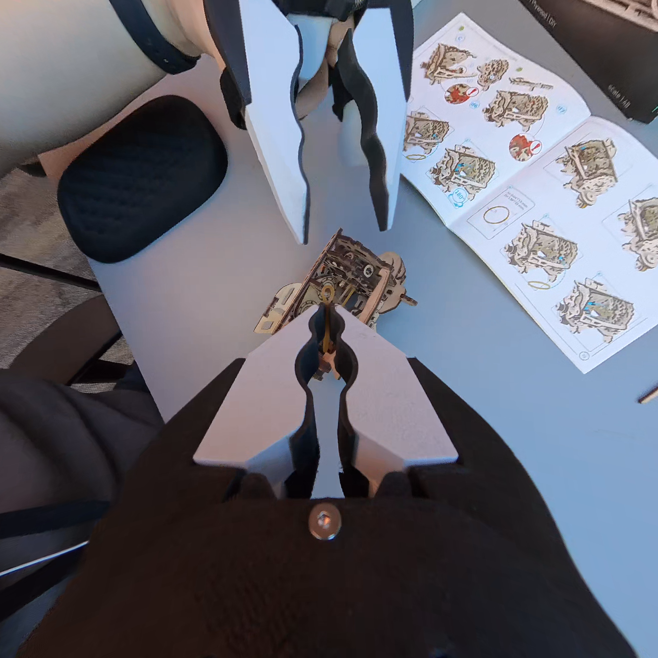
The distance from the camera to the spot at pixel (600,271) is 20.8 cm.
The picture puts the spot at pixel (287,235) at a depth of 26.0 cm.
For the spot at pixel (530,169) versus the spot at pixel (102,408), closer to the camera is the spot at pixel (530,169).
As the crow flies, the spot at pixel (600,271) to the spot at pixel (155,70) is 37.9 cm.
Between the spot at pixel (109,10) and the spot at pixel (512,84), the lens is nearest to the spot at pixel (109,10).
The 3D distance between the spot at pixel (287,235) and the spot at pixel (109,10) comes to 18.3 cm.
